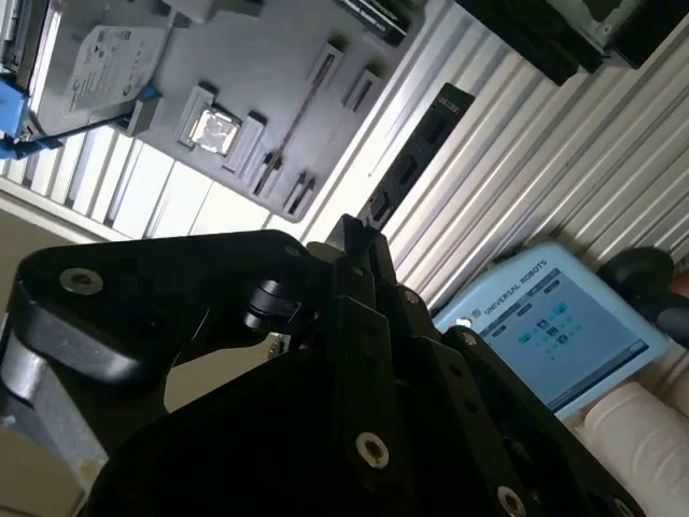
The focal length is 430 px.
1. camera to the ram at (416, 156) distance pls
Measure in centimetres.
13.5 cm.
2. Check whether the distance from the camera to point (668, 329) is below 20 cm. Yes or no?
No.
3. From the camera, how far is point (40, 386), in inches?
2.7 in.
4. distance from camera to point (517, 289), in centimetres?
42.9 cm.
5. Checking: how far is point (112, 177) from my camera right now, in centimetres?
40.5 cm.
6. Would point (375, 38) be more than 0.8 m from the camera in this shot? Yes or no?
No.
